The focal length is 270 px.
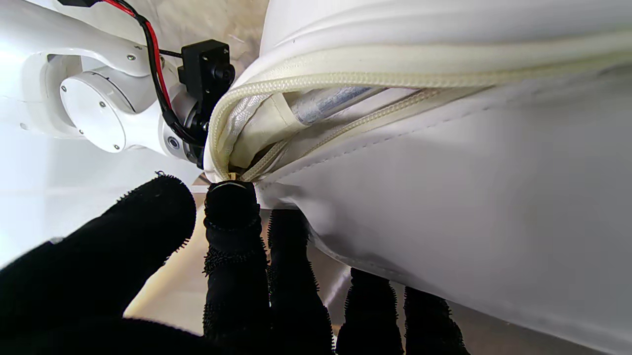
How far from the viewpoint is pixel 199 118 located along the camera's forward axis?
0.757 ft

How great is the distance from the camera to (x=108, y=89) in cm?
22.9

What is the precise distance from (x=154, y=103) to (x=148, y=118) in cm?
1.4

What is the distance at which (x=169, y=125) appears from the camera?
22.6 cm

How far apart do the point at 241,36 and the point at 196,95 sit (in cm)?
10.7

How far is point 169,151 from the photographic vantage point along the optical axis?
252 mm

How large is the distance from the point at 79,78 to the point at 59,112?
55 mm

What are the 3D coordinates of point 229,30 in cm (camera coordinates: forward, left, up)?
(28.8, 8.6, 16.8)

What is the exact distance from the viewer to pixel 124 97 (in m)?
0.23

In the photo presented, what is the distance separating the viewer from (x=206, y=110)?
23.0cm

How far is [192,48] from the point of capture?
8.12 inches

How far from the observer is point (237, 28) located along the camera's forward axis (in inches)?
10.96

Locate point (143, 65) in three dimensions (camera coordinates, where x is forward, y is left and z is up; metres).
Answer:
(0.239, 0.148, 0.108)

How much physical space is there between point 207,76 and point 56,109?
16.5cm

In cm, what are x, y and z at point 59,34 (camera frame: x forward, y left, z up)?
(22.0, 20.8, 12.7)

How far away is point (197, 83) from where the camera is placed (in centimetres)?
21.5

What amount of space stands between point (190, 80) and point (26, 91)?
158mm
